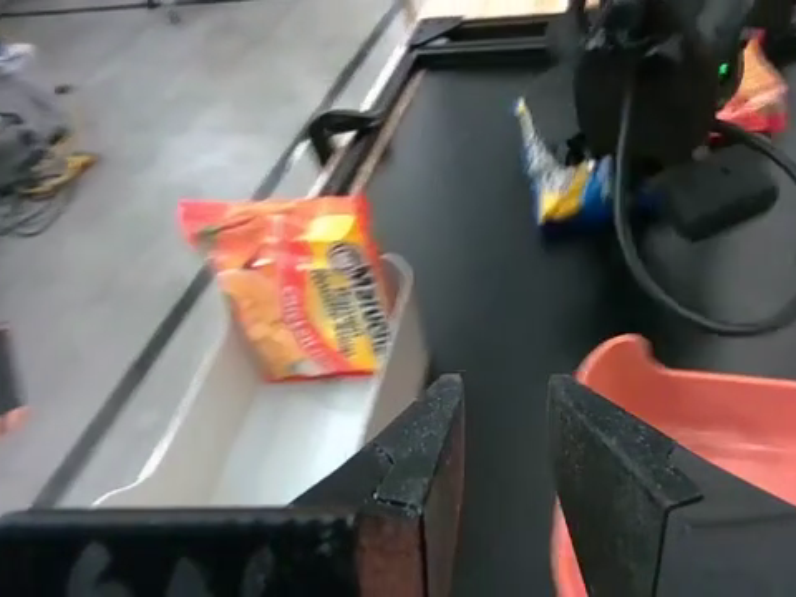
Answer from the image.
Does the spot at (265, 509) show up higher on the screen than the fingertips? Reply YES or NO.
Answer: NO
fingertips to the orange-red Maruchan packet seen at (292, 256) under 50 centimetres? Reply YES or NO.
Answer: YES
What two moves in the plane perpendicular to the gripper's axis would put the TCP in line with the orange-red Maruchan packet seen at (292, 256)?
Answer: 10.9 centimetres left and 2.7 centimetres down
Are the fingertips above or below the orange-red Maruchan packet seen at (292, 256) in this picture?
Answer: below
